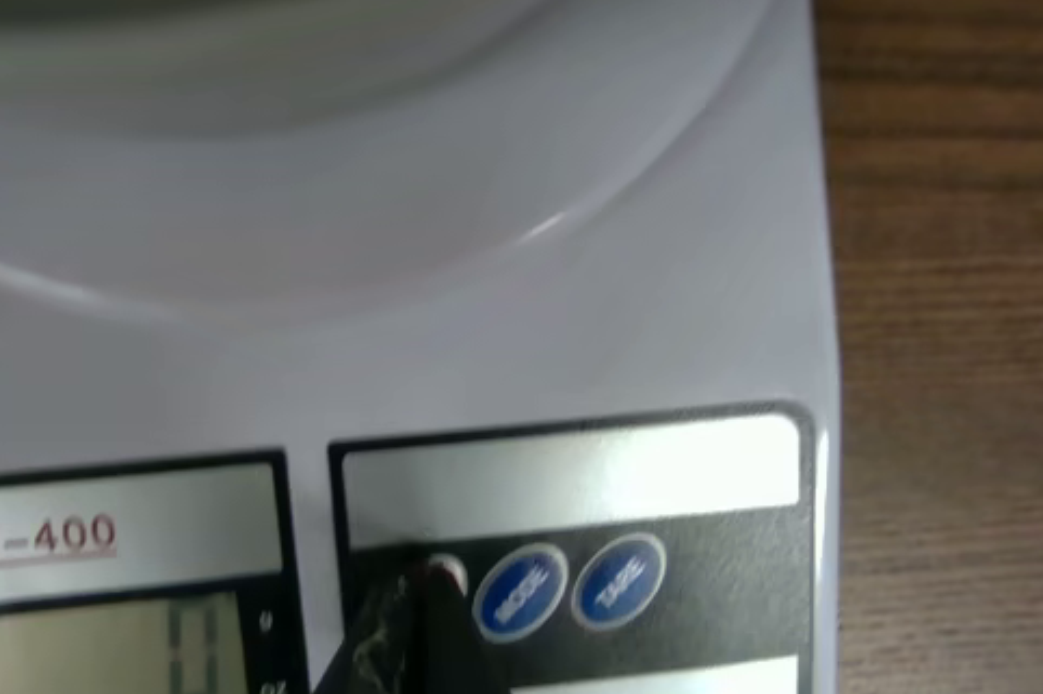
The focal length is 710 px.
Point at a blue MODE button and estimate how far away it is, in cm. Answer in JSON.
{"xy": [522, 589], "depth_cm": 9.9}
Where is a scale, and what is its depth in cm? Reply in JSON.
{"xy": [252, 308], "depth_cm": 8.9}
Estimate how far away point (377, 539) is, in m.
0.096
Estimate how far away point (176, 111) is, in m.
0.091
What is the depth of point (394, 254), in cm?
9.1
